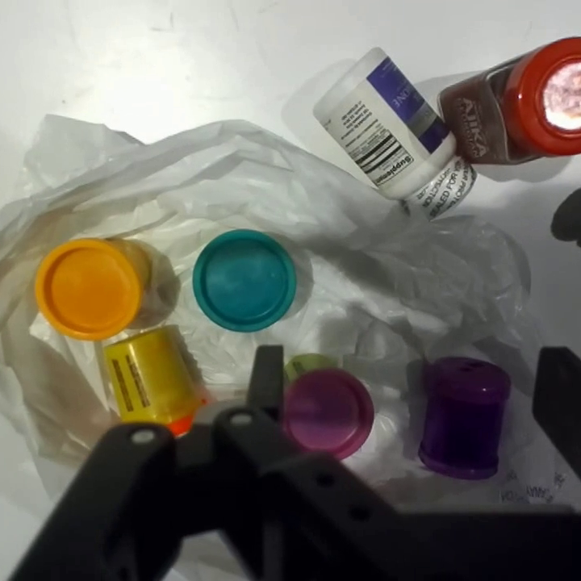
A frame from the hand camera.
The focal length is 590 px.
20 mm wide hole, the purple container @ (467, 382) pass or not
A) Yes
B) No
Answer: B) No
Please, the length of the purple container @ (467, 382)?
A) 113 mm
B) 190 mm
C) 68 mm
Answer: C) 68 mm
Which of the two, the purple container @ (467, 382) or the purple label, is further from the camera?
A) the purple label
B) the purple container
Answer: B) the purple container
